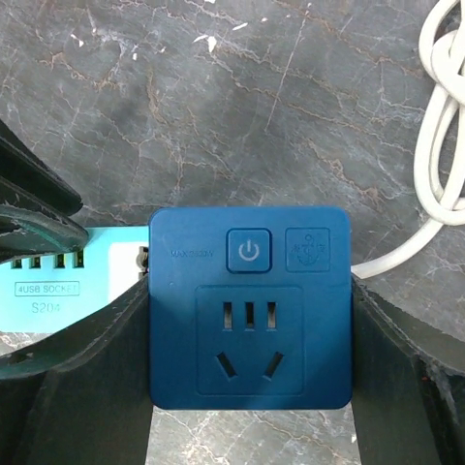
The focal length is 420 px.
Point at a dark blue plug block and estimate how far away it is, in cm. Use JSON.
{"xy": [249, 263], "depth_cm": 12.0}
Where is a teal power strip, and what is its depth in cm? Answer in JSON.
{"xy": [49, 290], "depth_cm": 18.6}
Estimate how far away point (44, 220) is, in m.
0.156
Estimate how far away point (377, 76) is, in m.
0.216
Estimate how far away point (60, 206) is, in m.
0.187
